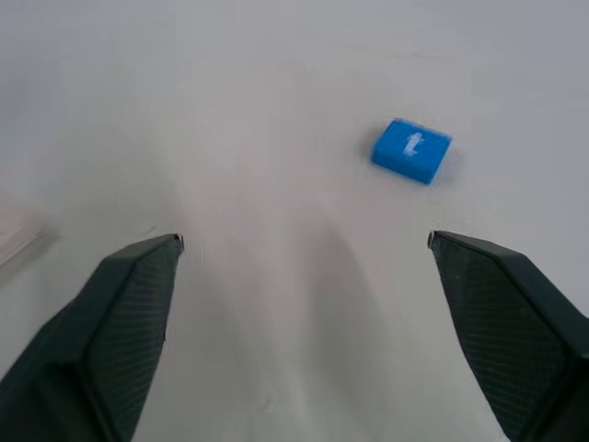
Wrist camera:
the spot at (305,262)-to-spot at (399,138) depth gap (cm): 2.4
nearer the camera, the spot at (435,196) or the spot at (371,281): spot at (371,281)
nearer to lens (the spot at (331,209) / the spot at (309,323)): spot at (309,323)
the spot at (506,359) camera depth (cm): 6.8
